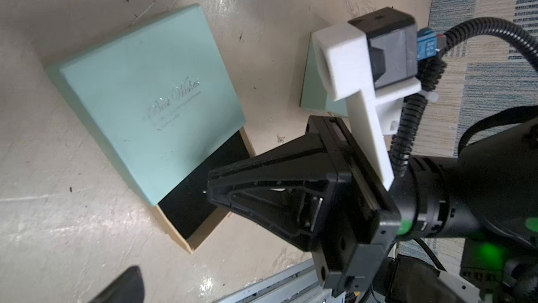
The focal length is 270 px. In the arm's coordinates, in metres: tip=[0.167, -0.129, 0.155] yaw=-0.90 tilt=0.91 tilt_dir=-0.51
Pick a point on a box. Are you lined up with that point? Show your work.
Box: pixel (146, 88)
Where the gripper would land, going straight down: (149, 196)
Error right in the picture ≈ 0.002 m
Error up in the picture ≈ 0.059 m
Picture right, in the arm's axes = (cos(yaw), sin(yaw)) = (cos(-0.90), sin(-0.90)) = (0.622, -0.783)
Picture up, in the arm's axes = (-sin(yaw), cos(yaw)) = (0.783, 0.622)
Move = error right × picture right + error up × picture up = 0.002 × (0.622, -0.783) + 0.059 × (0.783, 0.622) = (0.047, 0.035) m
Target = tip + move = (0.167, -0.129) + (0.047, 0.035) = (0.214, -0.094) m
Length of the move = √(0.047² + 0.035²) = 0.059 m
Lined up (within 0.02 m)? 0.059 ≥ 0.02, so no
